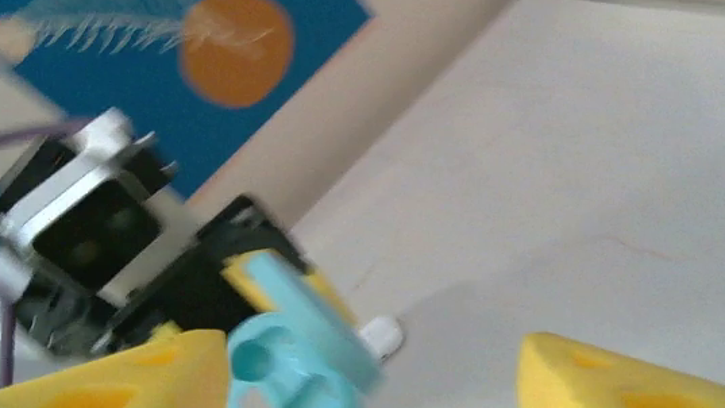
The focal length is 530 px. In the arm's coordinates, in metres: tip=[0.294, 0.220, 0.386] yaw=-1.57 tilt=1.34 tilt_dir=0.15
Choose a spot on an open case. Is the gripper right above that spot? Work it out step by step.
Open case: pixel (290, 389)
Where the gripper would land: below the picture
Gap right in the picture ≈ -0.070 m
Gap up in the picture ≈ 0.033 m
Picture right, in the arm's axes = (cos(yaw), sin(yaw)) = (cos(-1.57), sin(-1.57)) = (0.001, -1.000)
Picture up, in the arm's axes = (-sin(yaw), cos(yaw)) = (1.000, 0.001)
Move = gap right × picture right + gap up × picture up = -0.070 × (0.001, -1.000) + 0.033 × (1.000, 0.001) = (0.033, 0.070) m
Goal = tip + move = (0.294, 0.220) + (0.033, 0.070) = (0.327, 0.290) m
Length of the move = √(0.033² + 0.070²) = 0.077 m
Lined up (within 0.02 m)? 0.077 ≥ 0.02, so no
